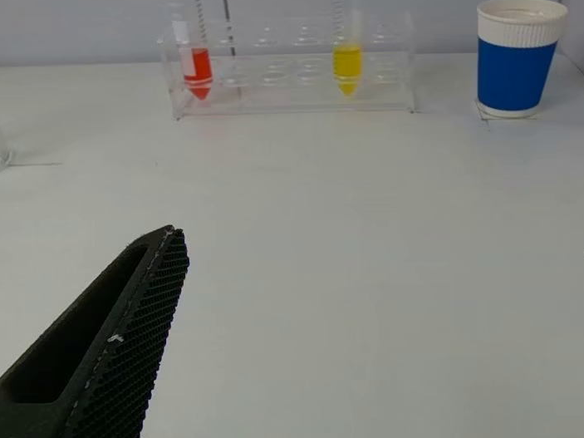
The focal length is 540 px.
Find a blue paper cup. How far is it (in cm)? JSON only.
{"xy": [519, 22], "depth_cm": 44.3}
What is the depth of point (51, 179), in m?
0.44
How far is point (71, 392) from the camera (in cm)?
7.7
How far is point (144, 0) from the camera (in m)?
0.64
